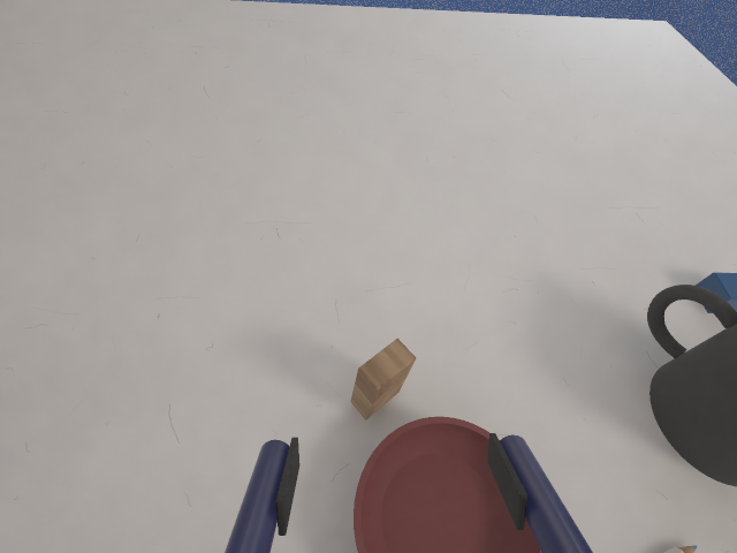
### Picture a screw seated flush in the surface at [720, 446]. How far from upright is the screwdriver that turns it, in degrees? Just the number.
89

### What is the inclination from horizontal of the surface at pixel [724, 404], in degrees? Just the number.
89

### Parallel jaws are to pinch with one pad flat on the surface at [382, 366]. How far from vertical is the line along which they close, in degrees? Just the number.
0

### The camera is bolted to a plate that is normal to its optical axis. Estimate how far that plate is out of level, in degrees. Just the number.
35

